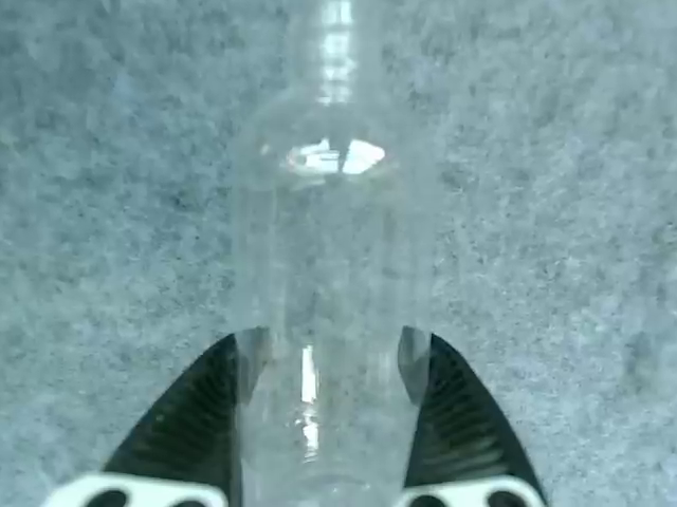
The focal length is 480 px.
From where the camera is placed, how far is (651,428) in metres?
0.170

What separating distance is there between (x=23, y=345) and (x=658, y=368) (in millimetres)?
208

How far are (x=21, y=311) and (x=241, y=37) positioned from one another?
105mm

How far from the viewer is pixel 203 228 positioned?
142mm

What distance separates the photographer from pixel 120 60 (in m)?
0.128

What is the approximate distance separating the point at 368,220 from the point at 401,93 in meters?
0.037

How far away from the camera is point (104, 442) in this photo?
0.527 ft

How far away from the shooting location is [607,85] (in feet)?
0.449

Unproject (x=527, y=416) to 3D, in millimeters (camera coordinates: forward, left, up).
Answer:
(166, -61, -57)

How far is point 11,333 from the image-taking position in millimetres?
148

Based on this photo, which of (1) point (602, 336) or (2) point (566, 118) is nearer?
(2) point (566, 118)

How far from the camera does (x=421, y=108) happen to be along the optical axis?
136 mm

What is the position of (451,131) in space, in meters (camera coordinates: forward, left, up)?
(0.138, -0.029, 0.035)

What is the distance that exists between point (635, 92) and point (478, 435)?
11.1 centimetres

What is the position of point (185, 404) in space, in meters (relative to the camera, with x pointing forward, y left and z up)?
(0.091, 0.031, -0.029)

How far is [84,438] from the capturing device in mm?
160

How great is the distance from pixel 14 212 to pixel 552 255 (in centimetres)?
16.1

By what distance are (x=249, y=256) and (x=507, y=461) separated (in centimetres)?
8.9

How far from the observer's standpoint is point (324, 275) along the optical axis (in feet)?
0.444

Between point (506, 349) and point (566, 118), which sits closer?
point (566, 118)
